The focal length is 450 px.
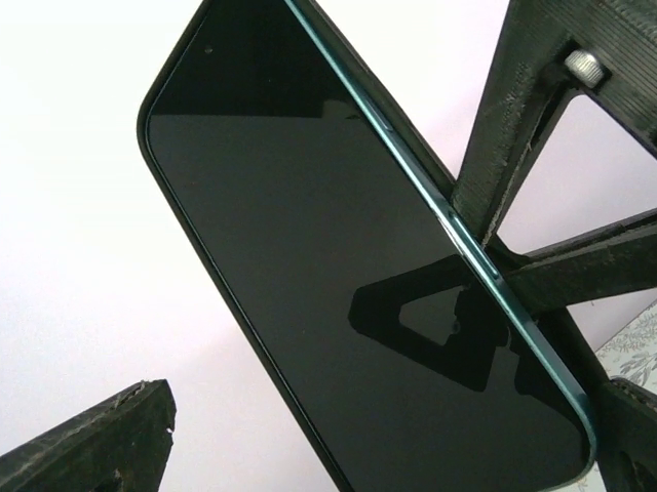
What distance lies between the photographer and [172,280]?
40.2 cm

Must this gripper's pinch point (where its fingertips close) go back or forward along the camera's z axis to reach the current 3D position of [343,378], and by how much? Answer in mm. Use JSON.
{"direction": "forward", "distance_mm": 32}

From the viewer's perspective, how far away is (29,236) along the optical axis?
37.6 cm

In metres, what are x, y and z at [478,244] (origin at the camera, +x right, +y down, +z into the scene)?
(0.034, 0.000, 0.096)

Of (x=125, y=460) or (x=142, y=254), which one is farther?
(x=142, y=254)

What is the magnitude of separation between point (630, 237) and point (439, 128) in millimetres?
368

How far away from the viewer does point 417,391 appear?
111 mm

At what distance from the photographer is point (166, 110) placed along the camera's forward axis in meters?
0.146

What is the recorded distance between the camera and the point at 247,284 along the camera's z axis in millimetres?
145

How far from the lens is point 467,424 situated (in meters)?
0.103

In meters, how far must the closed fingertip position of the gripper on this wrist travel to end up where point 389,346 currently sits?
0.021

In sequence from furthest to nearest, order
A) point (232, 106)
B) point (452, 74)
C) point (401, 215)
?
point (452, 74) → point (232, 106) → point (401, 215)

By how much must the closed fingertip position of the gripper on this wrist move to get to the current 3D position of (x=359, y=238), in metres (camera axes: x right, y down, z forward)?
(-0.003, -0.036, 0.017)

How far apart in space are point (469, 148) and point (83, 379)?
420 millimetres

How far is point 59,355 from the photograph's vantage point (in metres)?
0.397

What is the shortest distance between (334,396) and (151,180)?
0.310 m

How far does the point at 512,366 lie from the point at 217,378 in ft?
1.242

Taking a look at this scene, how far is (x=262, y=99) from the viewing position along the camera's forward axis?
0.121 meters

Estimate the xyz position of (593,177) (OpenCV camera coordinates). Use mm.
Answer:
(293, -76, 462)

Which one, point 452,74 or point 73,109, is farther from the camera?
point 452,74

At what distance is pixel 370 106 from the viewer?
102 mm

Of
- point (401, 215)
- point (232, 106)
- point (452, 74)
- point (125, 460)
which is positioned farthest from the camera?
point (452, 74)

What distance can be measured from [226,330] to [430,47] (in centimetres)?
32.6

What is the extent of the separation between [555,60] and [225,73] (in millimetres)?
88

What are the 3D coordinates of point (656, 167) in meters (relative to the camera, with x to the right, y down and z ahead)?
(0.379, -0.091, 0.474)

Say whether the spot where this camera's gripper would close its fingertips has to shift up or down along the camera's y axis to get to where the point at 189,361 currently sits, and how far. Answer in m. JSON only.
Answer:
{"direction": "down", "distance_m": 0.071}

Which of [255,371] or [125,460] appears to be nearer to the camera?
[125,460]
